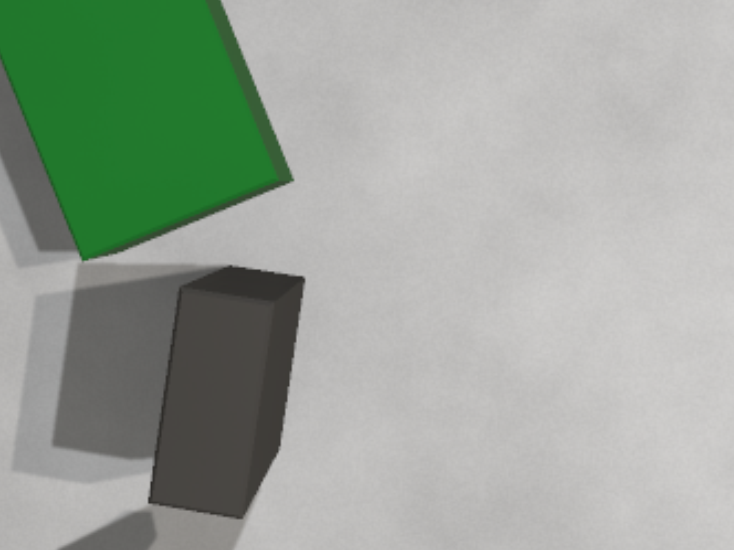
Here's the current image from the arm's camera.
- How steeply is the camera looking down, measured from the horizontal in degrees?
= 85
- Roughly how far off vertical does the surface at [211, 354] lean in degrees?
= 90
